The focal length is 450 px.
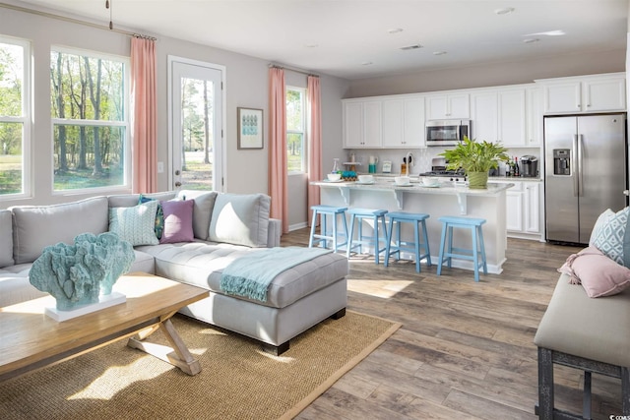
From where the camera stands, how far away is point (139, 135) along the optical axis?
4969mm

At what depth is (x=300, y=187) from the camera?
7.59m

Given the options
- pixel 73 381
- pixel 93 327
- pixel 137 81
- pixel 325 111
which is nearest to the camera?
pixel 93 327

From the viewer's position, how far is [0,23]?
12.9ft

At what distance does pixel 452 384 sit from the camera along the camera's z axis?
8.08 ft

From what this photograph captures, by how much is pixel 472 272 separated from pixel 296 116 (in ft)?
13.3

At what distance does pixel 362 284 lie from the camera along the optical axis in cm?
438

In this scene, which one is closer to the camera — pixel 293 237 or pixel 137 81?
pixel 137 81

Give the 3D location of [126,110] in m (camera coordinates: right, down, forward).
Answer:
(-2.10, -1.10, 4.97)

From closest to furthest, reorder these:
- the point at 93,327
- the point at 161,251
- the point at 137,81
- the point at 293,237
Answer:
the point at 93,327
the point at 161,251
the point at 137,81
the point at 293,237

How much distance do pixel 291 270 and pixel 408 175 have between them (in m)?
5.21

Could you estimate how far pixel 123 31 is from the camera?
483 cm

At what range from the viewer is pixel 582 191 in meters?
5.93

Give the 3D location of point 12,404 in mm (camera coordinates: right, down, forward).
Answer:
(-1538, 990, 2271)

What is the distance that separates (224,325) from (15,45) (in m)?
3.31

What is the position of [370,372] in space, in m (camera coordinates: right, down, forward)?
(0.33, 0.95, 2.62)

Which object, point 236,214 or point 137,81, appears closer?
point 236,214

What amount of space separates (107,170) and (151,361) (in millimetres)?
2853

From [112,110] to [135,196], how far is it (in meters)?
1.31

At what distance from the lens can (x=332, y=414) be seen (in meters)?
2.19

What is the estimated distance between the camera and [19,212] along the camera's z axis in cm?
339

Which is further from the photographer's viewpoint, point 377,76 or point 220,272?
point 377,76

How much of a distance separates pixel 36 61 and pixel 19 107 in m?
0.46
